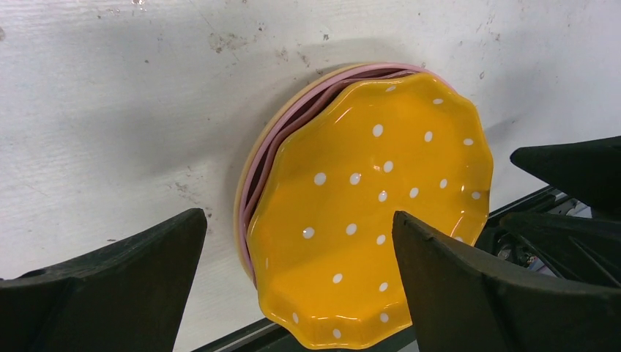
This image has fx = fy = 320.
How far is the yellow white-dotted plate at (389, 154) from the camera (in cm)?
20.3
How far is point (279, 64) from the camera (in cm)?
20.0
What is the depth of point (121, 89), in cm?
16.6
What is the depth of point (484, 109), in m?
0.315
